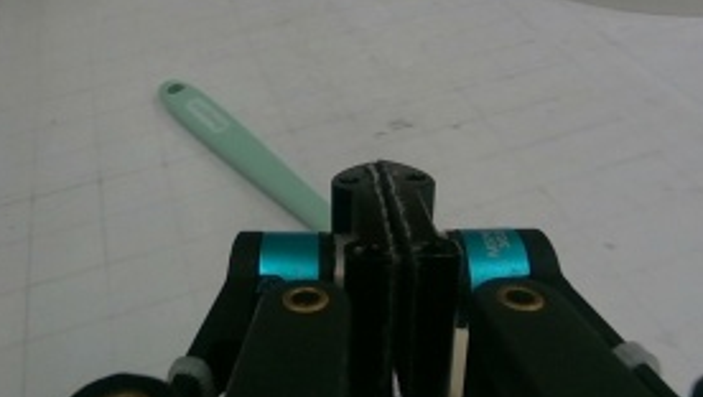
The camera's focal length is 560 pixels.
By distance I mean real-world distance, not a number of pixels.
Distance (the spot at pixel (95, 141), the spot at pixel (676, 125)): 0.217 m
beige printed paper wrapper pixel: can't see any beige printed paper wrapper
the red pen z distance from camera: no red pen visible
camera range to the spoon handle: 0.196 m
measured depth of the spot at pixel (650, 64): 0.236 m
